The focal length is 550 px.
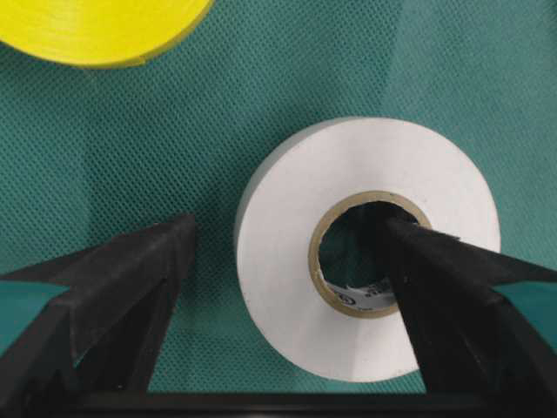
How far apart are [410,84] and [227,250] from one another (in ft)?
0.240

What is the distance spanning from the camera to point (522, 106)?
0.171 meters

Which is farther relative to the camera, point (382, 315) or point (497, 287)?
point (382, 315)

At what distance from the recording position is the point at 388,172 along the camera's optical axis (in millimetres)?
151

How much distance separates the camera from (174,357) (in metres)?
0.167

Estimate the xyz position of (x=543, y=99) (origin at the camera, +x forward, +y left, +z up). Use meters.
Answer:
(0.171, -0.085, 0.033)

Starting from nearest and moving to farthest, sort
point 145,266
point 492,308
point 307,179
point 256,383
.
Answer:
point 492,308, point 145,266, point 307,179, point 256,383

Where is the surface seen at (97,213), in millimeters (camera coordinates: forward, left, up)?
(158, 49, -2)

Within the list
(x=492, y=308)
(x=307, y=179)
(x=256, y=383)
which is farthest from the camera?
(x=256, y=383)

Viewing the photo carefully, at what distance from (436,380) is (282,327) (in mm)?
47

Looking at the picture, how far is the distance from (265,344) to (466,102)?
0.316 ft

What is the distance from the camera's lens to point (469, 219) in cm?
15.5

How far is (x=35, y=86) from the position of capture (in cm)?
14.9

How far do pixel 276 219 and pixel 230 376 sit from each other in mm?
55

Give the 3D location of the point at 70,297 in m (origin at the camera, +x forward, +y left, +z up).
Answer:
(0.097, 0.035, -0.016)

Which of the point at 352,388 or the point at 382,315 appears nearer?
the point at 382,315

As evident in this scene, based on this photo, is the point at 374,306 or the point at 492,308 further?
the point at 374,306

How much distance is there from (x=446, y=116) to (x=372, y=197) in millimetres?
39

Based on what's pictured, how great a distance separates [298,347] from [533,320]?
3.14 inches

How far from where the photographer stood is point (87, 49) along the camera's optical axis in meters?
0.133

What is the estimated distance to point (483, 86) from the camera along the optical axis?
0.551ft

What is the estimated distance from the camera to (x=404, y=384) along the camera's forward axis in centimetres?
18.2

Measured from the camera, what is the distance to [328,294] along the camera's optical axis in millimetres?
154
